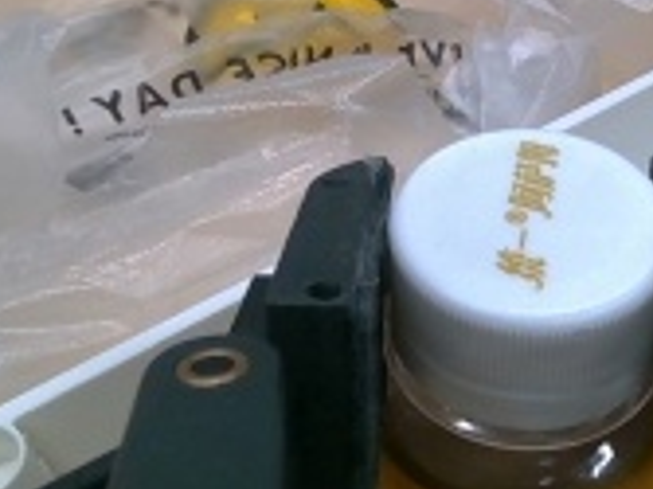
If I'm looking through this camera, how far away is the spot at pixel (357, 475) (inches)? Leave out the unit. 2.9
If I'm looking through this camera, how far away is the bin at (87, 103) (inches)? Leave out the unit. 13.2
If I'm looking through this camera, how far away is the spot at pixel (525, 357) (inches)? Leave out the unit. 2.9
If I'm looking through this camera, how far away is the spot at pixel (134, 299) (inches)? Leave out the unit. 7.7
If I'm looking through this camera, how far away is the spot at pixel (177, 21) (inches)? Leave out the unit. 13.7
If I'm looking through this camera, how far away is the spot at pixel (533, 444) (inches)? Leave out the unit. 3.0
